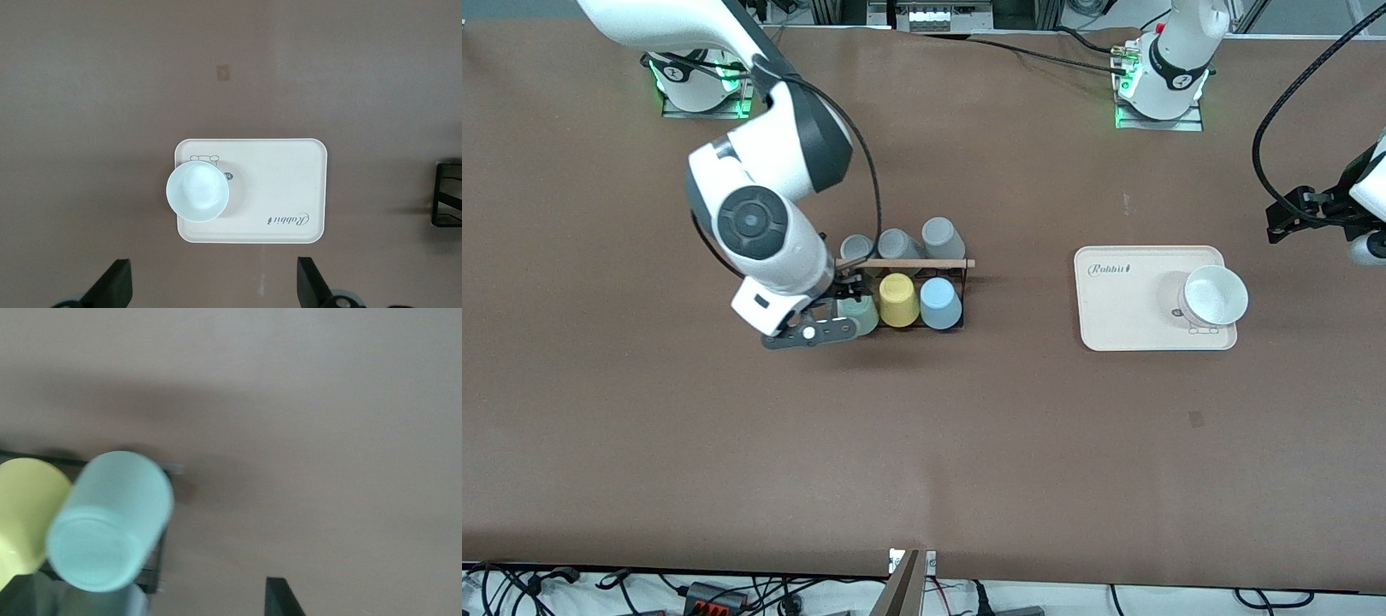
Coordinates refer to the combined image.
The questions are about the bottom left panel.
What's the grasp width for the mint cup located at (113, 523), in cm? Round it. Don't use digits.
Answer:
six centimetres
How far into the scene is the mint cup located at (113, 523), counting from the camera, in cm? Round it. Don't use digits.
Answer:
twenty-two centimetres
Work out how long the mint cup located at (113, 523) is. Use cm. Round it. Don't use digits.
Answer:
ten centimetres
